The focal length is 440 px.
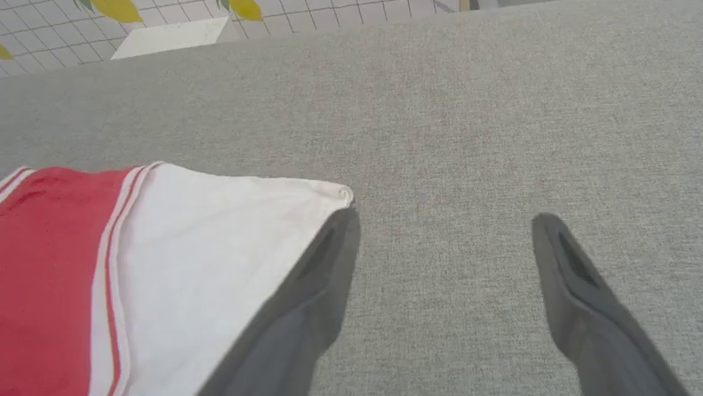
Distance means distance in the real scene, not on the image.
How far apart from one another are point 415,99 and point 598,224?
0.437ft

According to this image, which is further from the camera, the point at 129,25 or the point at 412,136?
the point at 129,25

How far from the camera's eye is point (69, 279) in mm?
245

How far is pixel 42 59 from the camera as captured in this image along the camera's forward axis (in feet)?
3.41

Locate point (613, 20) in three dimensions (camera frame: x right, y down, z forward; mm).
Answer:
(190, -130, 285)

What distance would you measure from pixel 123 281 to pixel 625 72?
0.30 metres

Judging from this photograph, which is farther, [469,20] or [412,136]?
[469,20]

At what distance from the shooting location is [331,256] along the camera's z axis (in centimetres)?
9.4

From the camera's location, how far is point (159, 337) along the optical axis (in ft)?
0.69

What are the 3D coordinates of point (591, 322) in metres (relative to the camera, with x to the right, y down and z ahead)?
(0.042, 0.022, 0.071)

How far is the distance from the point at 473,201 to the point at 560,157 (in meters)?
0.06

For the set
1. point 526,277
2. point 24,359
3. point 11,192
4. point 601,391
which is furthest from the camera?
point 11,192

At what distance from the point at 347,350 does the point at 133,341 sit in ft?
0.32

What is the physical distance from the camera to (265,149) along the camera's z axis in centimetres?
27.2

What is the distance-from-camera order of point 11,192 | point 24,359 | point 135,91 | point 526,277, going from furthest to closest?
point 135,91 → point 11,192 → point 24,359 → point 526,277

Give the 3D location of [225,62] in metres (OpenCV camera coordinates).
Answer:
(-0.095, -0.105, 0.355)

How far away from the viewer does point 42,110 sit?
37.1 cm

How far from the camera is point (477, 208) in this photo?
20.8cm

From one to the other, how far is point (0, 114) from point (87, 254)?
21.6 cm

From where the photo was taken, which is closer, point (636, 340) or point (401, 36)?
point (636, 340)

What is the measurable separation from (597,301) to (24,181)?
1.124 feet

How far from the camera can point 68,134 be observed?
13.24 inches

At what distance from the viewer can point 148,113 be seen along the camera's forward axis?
329mm
